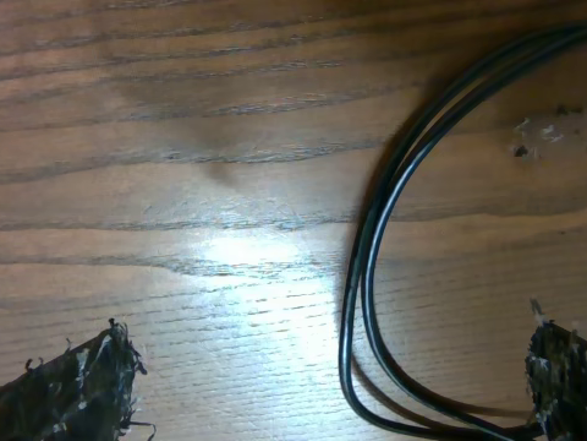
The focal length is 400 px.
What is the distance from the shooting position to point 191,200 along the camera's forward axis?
0.144m

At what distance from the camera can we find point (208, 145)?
0.135m

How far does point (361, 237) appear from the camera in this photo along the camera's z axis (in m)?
0.145

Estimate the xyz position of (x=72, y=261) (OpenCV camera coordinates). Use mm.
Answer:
(-82, 15, 155)

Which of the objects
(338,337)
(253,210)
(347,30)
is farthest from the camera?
(338,337)

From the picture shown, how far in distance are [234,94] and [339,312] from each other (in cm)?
9.3

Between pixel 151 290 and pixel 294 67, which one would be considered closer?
pixel 294 67

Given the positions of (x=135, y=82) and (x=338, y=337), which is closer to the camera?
(x=135, y=82)

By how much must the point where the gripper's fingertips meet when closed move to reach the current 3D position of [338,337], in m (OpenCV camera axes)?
(0.012, 0.015, 0.072)

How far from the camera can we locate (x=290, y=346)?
6.65 inches

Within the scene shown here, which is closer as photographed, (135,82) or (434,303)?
(135,82)

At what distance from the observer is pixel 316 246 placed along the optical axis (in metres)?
0.150

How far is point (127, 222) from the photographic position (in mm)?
148

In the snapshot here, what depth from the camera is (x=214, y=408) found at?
0.605 feet

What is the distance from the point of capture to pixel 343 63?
0.404 ft

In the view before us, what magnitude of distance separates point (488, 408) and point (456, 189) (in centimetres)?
11.4

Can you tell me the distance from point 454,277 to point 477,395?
67 millimetres

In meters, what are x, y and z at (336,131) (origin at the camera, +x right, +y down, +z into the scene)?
(0.015, -0.030, 0.132)

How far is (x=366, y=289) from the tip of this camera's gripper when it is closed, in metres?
0.062

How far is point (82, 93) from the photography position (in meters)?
0.130

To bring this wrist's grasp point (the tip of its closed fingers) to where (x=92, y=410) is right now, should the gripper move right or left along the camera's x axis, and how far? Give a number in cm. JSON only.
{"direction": "left", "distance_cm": 4.8}

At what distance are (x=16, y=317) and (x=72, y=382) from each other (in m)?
0.110

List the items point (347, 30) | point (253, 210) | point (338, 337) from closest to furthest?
point (347, 30) → point (253, 210) → point (338, 337)

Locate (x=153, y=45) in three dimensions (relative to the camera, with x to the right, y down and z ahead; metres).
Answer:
(-0.042, -0.053, 0.123)

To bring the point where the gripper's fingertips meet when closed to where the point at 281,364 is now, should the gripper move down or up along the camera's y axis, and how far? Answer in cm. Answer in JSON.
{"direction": "down", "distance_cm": 2.8}

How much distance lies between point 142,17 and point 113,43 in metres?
0.012

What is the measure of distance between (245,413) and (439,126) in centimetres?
15.1
